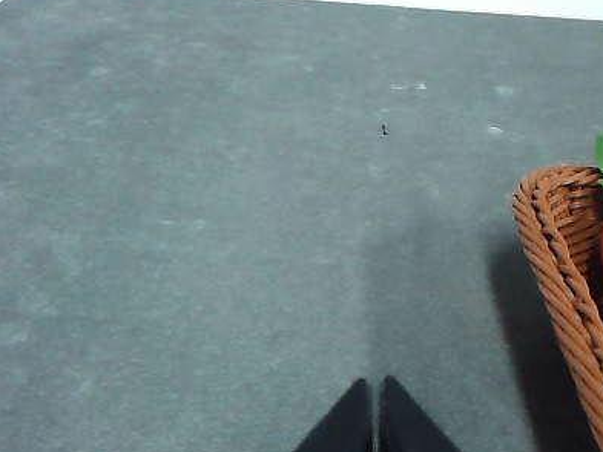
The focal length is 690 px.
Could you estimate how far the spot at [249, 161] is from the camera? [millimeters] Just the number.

439

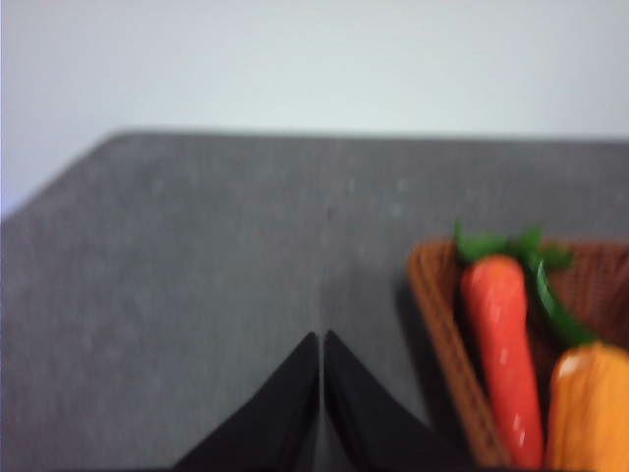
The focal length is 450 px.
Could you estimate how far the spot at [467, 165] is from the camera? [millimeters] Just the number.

644

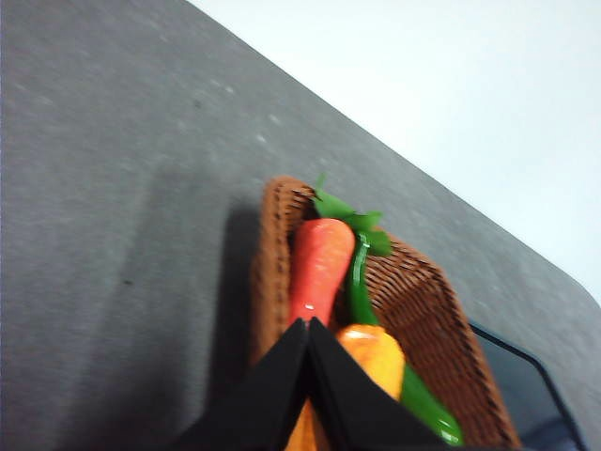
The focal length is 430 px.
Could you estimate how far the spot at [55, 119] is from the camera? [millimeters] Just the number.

299

